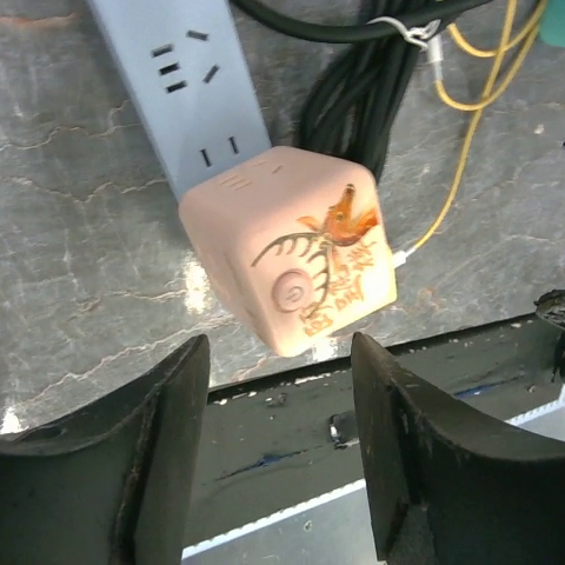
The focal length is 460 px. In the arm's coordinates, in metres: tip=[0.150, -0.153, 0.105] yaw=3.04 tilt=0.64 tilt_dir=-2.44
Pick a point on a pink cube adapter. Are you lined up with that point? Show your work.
Pink cube adapter: at (294, 265)
Going straight down, the gripper lands at: (265, 328)
Error right in the image ≈ 0.010 m
Error up in the image ≈ 0.021 m
Image right, in the arm's axes = (cos(yaw), sin(yaw)) = (cos(3.04), sin(3.04)) = (-0.995, 0.101)
Image up, in the arm's axes = (-sin(yaw), cos(yaw)) = (-0.101, -0.995)
Move = error right · image right + error up · image up = 0.010 · (-0.995, 0.101) + 0.021 · (-0.101, -0.995) = (-0.012, -0.020) m
New position = tip + move = (0.150, -0.153) + (-0.012, -0.020) = (0.138, -0.173) m
Length of the move = √((-0.012)² + (-0.020)²) = 0.023 m
Lined up (within 0.02 m)? 0.023 ≥ 0.02, so no
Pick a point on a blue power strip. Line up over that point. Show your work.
Blue power strip: at (177, 82)
Going straight down, the gripper lands at: (265, 328)
Error right in the image ≈ -0.008 m
Error up in the image ≈ 0.076 m
Image right, in the arm's axes = (cos(yaw), sin(yaw)) = (cos(3.04), sin(3.04)) = (-0.995, 0.101)
Image up, in the arm's axes = (-sin(yaw), cos(yaw)) = (-0.101, -0.995)
Move = error right · image right + error up · image up = -0.008 · (-0.995, 0.101) + 0.076 · (-0.101, -0.995) = (0.000, -0.076) m
New position = tip + move = (0.150, -0.153) + (0.000, -0.076) = (0.150, -0.229) m
Length of the move = √(0.000² + (-0.076)²) = 0.076 m
Lined up already (within 0.02 m)? 0.076 ≥ 0.02, so no
